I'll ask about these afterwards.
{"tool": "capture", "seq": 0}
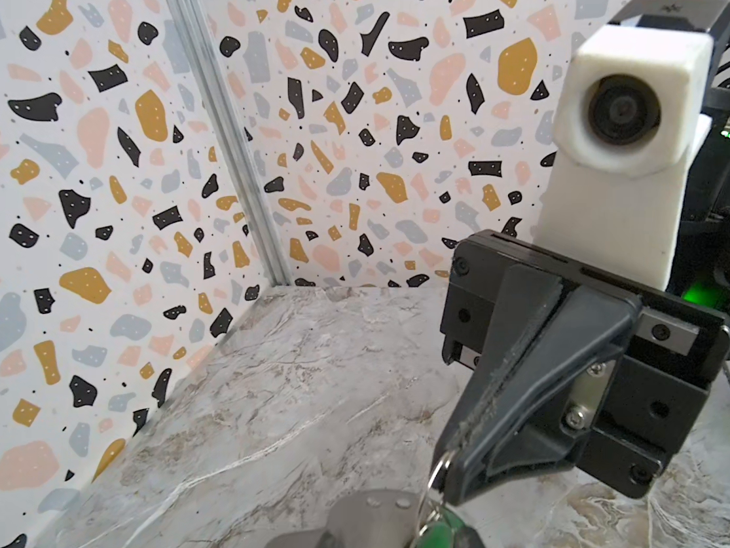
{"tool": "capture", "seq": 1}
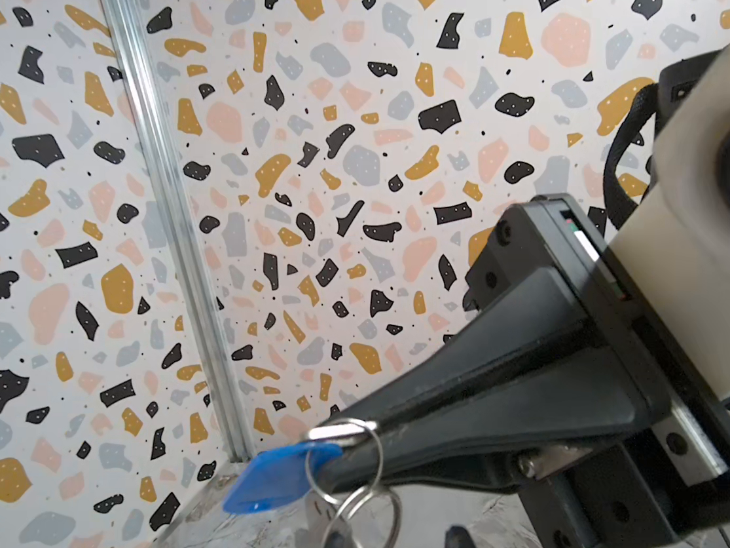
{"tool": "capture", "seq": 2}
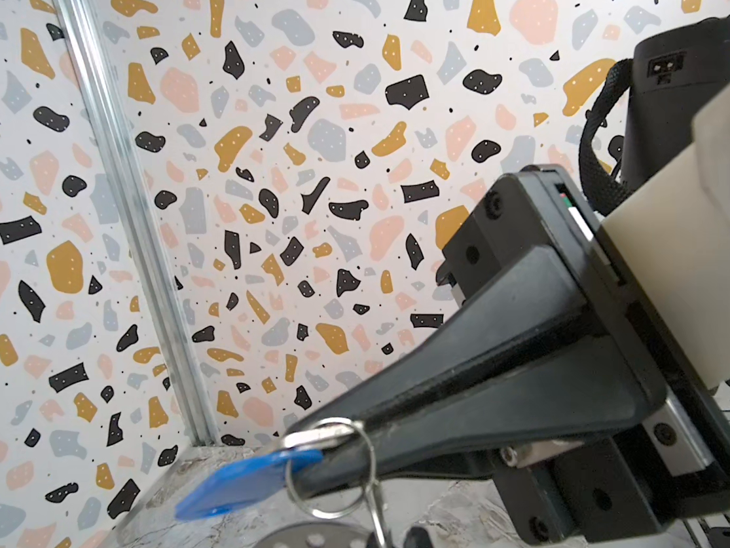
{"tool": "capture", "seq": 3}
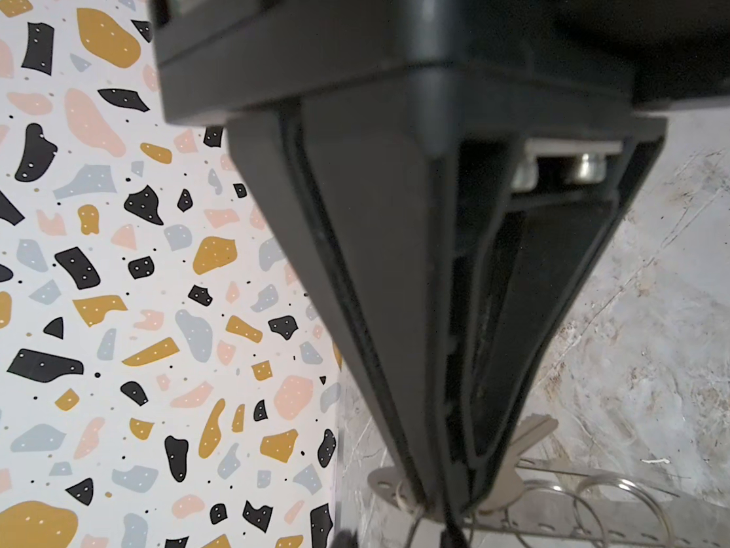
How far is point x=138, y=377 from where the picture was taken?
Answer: 51 cm
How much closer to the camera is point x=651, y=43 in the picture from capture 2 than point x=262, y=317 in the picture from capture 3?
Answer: 45 cm
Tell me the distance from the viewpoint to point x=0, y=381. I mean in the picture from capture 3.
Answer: 44 cm
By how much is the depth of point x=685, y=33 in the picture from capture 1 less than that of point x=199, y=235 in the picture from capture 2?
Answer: 21 cm
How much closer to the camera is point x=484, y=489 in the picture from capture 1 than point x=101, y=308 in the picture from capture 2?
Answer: 53 cm
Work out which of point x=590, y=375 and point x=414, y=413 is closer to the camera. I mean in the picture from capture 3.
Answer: point x=414, y=413
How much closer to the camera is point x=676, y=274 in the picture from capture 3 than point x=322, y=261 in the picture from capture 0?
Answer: 58 cm
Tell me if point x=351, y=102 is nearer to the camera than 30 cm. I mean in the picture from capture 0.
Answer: no
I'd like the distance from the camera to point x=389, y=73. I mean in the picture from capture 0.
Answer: 69 cm
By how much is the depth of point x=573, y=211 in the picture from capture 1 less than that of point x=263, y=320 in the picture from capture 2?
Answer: 60 cm
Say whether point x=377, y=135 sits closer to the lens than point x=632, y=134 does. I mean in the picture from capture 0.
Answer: no
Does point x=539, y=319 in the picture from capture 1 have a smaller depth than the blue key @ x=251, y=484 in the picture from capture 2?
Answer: no
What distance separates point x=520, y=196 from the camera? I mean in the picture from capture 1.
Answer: 61 cm
